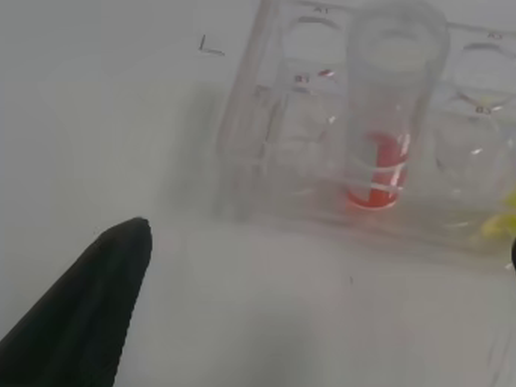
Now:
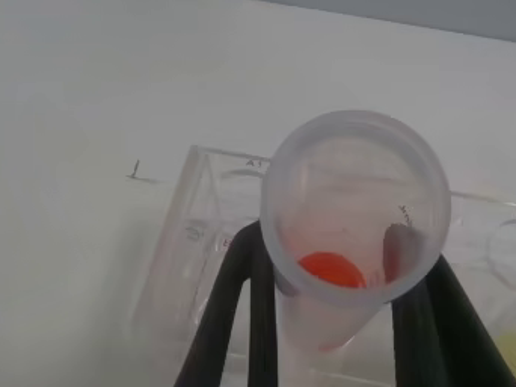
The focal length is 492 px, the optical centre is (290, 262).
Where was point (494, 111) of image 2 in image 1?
out of view
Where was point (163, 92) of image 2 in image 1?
out of view
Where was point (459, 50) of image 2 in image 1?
out of view
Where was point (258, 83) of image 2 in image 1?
out of view
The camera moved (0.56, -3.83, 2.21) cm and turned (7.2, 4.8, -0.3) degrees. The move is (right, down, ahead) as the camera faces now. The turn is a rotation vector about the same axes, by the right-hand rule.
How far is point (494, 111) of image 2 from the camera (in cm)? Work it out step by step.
Same point in image 1: out of view, so can't triangulate
Depth by eye ≈ 30.9 cm
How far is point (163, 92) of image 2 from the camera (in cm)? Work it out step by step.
Same point in image 1: out of view, so can't triangulate
Depth by eye ≈ 31.0 cm
